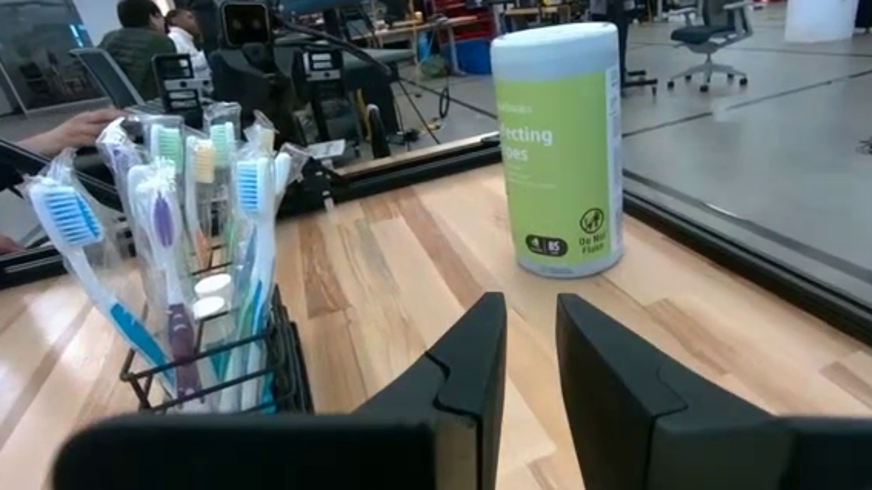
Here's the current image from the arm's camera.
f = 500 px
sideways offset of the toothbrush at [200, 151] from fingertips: left: 19 centimeters
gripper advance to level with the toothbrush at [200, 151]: 22 centimeters
